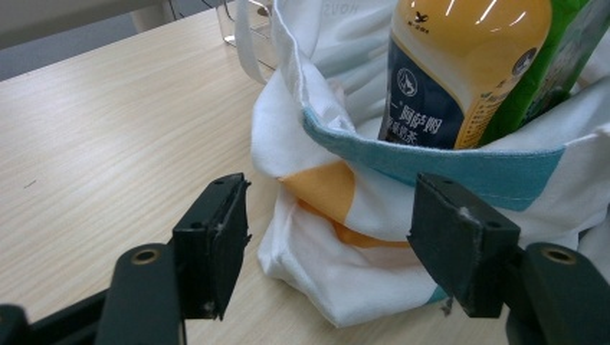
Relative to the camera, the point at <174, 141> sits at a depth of 27 centimeters.
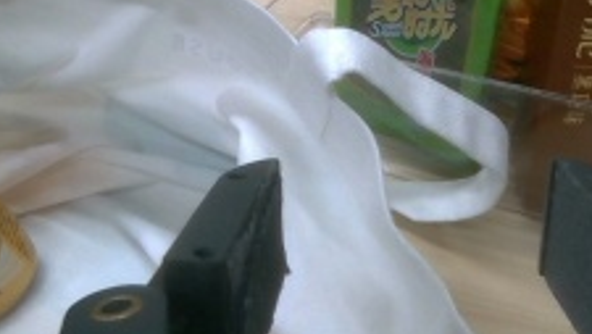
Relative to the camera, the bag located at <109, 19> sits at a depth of 29 centimeters.
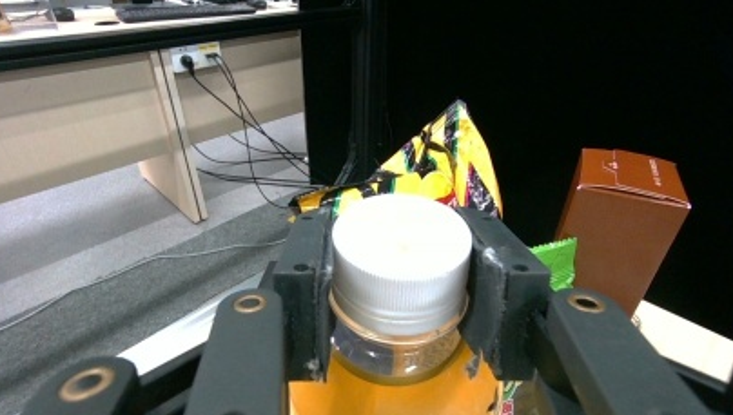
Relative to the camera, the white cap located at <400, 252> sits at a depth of 8 centimeters.
